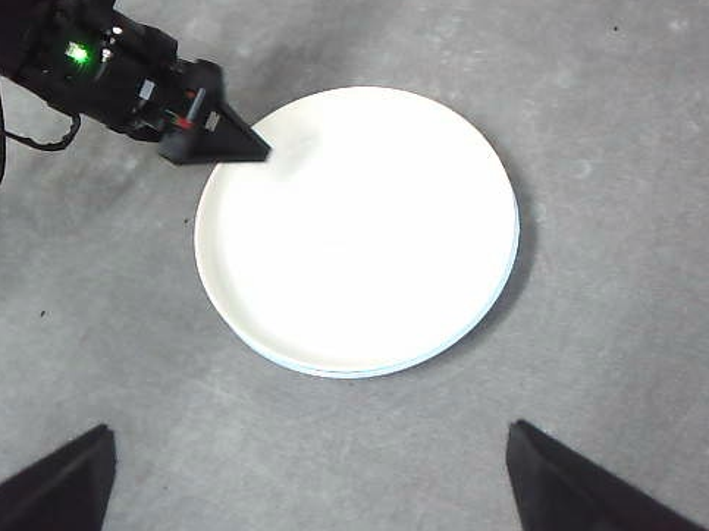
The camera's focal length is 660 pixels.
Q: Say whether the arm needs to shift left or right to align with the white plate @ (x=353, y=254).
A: Right!
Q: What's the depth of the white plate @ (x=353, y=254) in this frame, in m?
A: 0.438 m, roughly.
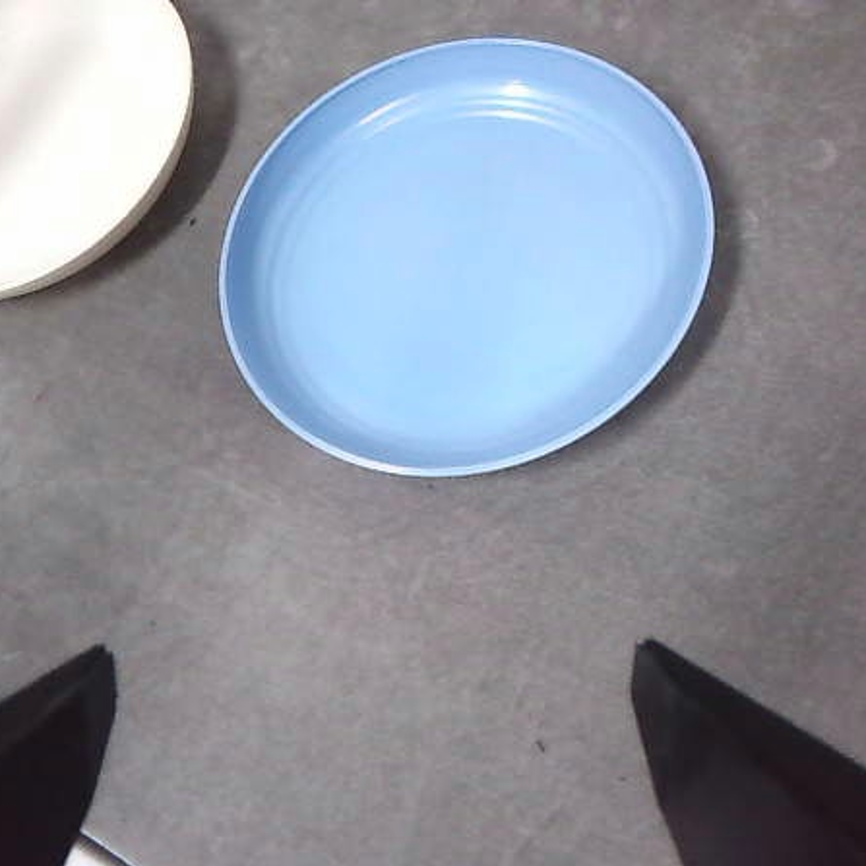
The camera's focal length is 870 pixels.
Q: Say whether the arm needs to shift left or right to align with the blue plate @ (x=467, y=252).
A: Right!
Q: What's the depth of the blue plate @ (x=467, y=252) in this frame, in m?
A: 0.373 m, roughly.
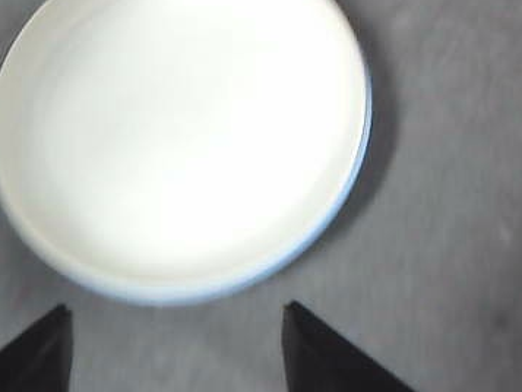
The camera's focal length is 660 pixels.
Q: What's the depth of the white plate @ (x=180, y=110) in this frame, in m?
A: 0.371 m, roughly.
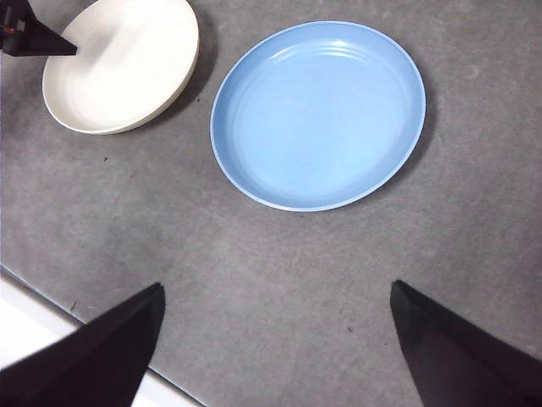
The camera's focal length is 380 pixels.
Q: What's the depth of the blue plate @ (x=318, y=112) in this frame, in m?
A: 0.377 m, roughly.
